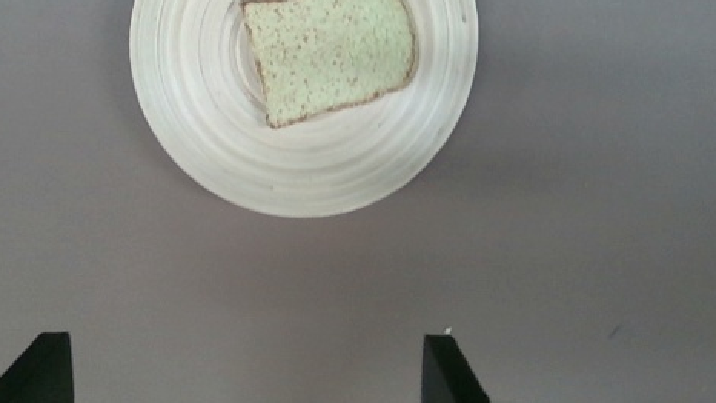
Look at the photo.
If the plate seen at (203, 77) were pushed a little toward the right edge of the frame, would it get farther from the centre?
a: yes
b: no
b
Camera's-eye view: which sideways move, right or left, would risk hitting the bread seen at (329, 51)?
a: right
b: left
a
